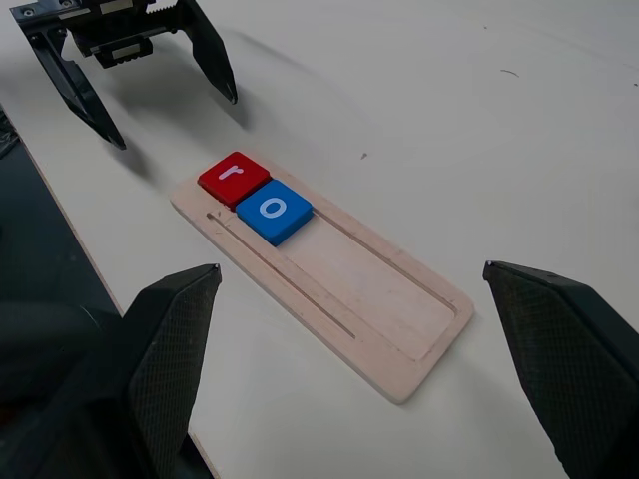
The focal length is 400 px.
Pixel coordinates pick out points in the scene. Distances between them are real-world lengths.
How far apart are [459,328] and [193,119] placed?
0.708 feet

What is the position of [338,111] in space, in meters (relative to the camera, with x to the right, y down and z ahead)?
(0.017, -0.090, 0.275)

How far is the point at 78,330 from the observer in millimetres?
385

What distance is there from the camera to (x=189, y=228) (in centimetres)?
21.9

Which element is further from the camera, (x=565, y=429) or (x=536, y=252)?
(x=536, y=252)

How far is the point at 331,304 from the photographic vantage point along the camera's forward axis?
0.605 feet

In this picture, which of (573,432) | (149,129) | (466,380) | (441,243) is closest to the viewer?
(573,432)

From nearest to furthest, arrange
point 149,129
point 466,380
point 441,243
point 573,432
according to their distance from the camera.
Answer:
point 573,432 → point 466,380 → point 441,243 → point 149,129

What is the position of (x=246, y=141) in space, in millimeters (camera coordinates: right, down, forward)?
(-45, -65, 258)

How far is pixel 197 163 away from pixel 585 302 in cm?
22.3

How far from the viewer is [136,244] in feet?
0.700

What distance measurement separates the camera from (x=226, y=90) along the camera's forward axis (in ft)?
0.827

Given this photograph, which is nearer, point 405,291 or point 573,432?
point 573,432

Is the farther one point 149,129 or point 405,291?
point 149,129

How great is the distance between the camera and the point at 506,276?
0.311ft

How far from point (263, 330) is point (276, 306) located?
0.013 m

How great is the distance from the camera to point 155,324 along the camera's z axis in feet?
0.221

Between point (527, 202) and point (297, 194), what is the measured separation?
0.131 metres

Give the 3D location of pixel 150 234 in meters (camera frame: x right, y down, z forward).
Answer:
(-0.091, -0.003, 0.217)

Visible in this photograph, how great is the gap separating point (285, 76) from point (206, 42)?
70 millimetres

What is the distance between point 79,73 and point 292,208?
14.4 centimetres

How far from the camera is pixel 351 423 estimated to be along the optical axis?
0.520ft

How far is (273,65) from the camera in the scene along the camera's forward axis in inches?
12.17
